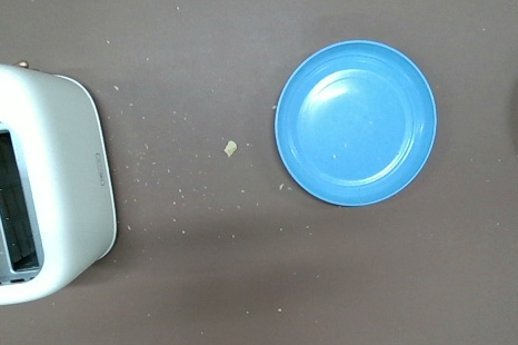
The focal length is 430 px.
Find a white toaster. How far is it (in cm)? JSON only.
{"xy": [62, 174], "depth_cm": 40.3}
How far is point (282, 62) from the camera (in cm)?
53.0
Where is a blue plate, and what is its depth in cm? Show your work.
Pixel: (356, 124)
Opposite edges: (296, 182), (415, 63)
Span in the image = √((415 − 296)² + (182 − 63)²) = 168 px
Physical span ≈ 20.1 cm
Depth = focal length × physical span ÷ span in the image = 430 × 20.1 ÷ 168 = 51.4 cm
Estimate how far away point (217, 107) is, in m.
0.537
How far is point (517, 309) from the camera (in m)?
0.595
